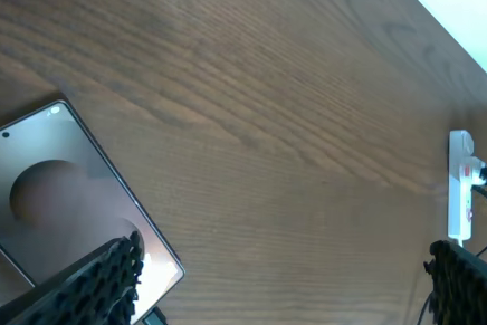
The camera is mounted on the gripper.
The forward distance from the fingertips along the tool axis to the phone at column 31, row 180 is 11.7 cm.
The phone lies to the gripper's left.
